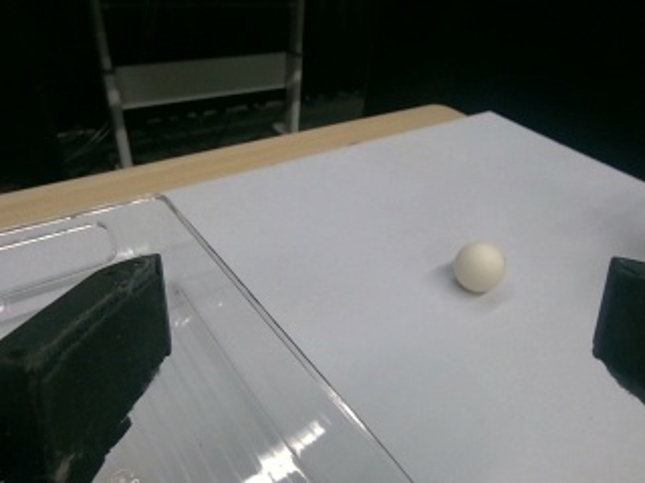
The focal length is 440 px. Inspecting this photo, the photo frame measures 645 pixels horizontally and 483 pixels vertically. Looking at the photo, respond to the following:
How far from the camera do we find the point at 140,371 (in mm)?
77

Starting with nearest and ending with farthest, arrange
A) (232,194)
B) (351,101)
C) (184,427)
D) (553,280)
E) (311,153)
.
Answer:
(184,427), (553,280), (232,194), (311,153), (351,101)

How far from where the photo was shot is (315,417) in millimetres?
261

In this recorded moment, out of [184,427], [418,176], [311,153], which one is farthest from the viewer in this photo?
[311,153]

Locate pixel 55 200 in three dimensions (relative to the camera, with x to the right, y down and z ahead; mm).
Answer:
(-260, -40, 437)

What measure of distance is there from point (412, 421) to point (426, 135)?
425 millimetres

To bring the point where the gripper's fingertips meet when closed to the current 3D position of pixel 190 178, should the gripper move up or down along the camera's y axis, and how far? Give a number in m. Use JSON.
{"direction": "up", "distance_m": 0.078}

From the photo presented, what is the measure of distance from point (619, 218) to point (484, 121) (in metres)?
0.254

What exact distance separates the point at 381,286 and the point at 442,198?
166 mm

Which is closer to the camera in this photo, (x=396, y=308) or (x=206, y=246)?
(x=206, y=246)

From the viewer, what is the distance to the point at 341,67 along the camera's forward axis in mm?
2543

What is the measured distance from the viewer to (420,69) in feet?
4.292

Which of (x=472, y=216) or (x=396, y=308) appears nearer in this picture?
(x=396, y=308)

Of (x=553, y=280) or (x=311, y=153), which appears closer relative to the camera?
(x=553, y=280)

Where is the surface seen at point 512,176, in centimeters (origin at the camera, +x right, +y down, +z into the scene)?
(23.4, -8.0, 52.6)

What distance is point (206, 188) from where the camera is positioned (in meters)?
0.449

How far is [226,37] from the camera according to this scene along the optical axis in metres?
1.891

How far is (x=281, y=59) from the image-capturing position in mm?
1937

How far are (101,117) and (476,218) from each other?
1.573m

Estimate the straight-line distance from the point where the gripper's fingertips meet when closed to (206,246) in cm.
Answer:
16.5

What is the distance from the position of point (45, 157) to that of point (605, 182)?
4.694 ft

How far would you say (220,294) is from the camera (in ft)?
1.096

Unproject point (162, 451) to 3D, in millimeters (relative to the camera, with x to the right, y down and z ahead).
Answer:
(-85, 112, 236)

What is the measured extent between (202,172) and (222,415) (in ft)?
1.041

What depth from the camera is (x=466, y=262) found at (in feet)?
1.110

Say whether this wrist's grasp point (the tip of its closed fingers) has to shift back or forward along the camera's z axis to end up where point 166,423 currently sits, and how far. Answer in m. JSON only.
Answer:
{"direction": "forward", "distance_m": 0.136}

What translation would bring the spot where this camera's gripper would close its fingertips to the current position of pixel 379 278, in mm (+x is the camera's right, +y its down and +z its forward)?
(33, 23, 250)
